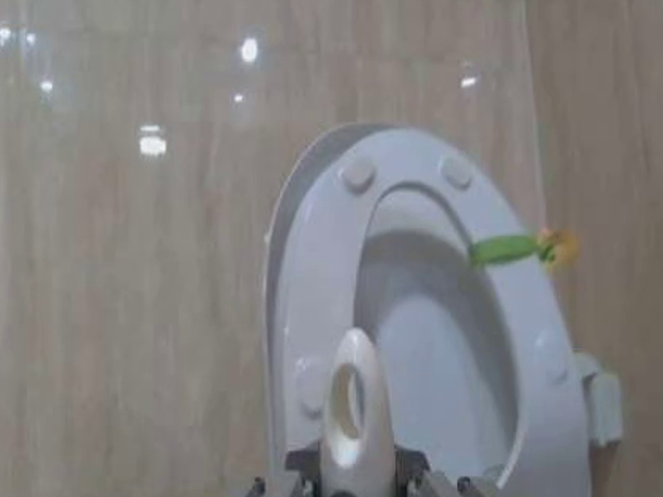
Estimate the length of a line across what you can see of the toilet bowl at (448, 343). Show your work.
Actual size ≈ 36.7 cm
Edge pixels: (266, 343), (568, 343)
Size in the image = 568 - 266 = 302 px
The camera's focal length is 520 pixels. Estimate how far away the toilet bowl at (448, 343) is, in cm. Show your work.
Distance from the camera = focal length · actual size / size in the image = 520 · 36.7 / 302 = 63.2 cm
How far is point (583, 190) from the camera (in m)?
1.03
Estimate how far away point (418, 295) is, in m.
0.70
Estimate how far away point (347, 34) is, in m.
0.98
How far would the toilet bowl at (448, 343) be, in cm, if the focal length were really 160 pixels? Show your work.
Distance from the camera = focal length · actual size / size in the image = 160 · 36.7 / 302 = 19.4 cm
